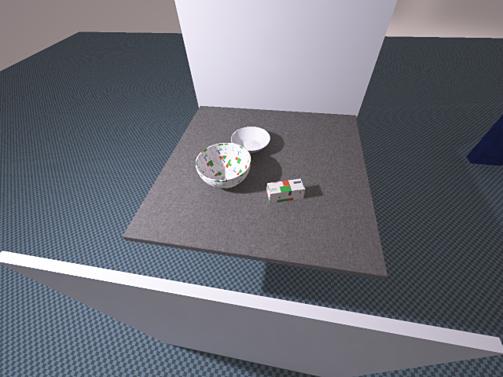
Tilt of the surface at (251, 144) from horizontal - 1 deg
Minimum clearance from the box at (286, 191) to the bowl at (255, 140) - 19.5 cm
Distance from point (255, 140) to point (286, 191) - 37.8 cm
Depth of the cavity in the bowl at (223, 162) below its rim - 9.4 cm
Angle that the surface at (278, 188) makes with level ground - 1 deg
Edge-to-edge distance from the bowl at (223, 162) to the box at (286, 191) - 8.3 cm
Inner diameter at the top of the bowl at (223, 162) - 20.5 cm
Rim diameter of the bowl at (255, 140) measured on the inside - 17.0 cm
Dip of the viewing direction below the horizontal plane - 49 deg
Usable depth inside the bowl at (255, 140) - 4.6 cm
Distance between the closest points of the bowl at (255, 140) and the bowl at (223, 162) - 3.1 cm
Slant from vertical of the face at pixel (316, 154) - 90 deg
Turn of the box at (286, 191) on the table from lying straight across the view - 9 deg
